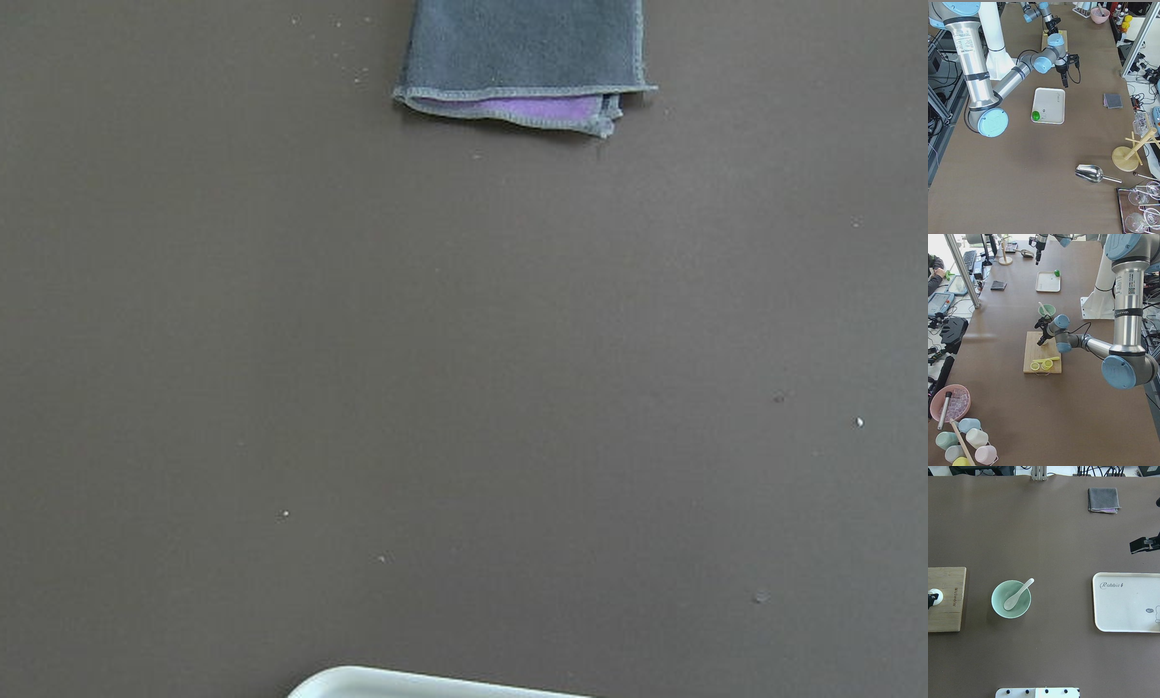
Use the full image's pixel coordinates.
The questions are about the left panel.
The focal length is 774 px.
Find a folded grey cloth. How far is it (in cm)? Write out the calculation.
Location: (522, 58)
Endpoints: (400, 70), (645, 70)
Apparent size = 645 - 400 = 245 px
True size ≈ 13.2 cm
Distance = focal length × true size / apparent size = 774 × 13.2 / 245 = 41.7 cm
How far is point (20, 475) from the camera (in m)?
0.387
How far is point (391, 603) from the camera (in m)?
0.358
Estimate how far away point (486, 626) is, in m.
0.353
